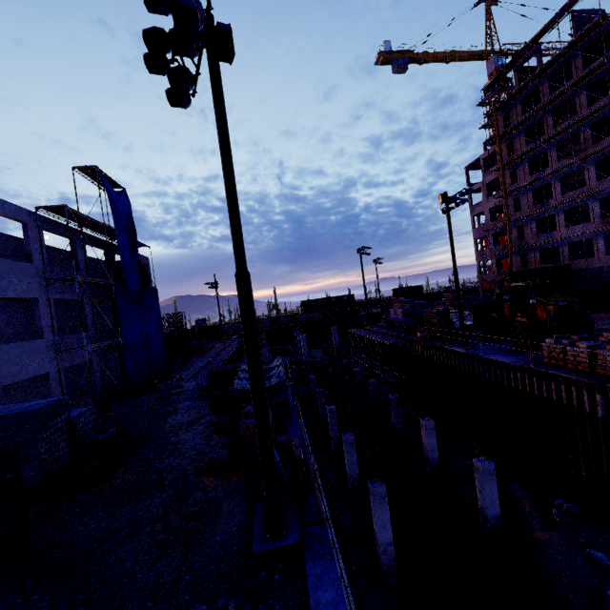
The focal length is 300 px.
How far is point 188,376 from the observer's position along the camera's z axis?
26.0m

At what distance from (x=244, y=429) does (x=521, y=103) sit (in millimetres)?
53461

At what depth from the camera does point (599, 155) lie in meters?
32.3

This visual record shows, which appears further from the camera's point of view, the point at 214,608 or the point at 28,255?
the point at 28,255

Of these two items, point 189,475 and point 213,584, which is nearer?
point 213,584

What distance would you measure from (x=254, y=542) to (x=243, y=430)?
415cm

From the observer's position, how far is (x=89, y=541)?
725 cm

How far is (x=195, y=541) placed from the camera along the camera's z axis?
6.88 meters

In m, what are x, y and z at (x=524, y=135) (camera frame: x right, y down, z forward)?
(29.40, -22.64, 40.81)

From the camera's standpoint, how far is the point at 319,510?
7.03 m

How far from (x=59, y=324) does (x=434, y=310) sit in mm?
30211

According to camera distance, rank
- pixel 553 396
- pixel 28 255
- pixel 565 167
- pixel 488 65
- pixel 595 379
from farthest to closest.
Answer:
pixel 488 65, pixel 565 167, pixel 28 255, pixel 553 396, pixel 595 379

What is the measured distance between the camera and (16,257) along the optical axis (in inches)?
794

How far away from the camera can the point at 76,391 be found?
24297mm

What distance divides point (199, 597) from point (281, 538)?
66.9 inches

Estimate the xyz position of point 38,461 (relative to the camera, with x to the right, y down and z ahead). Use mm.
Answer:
(-8530, 5020, 9766)

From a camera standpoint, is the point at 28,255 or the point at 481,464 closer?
the point at 481,464

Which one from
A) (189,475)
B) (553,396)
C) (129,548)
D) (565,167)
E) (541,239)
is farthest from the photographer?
(541,239)

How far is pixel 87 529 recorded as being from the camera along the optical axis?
25.3 feet

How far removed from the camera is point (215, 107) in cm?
668

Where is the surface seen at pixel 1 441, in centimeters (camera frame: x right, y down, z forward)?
(-948, 427, 952)

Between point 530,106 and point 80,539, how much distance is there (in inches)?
2333

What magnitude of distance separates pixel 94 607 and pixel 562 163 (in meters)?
51.3
